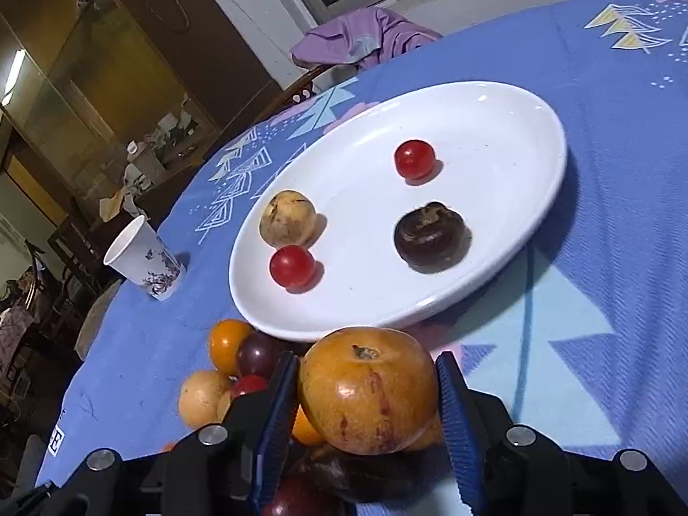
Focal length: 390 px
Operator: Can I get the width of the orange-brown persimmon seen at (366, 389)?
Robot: Roughly 3.8 centimeters.
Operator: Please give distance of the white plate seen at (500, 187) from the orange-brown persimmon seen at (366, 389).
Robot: Roughly 18.7 centimeters.
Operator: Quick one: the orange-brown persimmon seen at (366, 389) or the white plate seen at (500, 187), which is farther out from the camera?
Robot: The white plate.
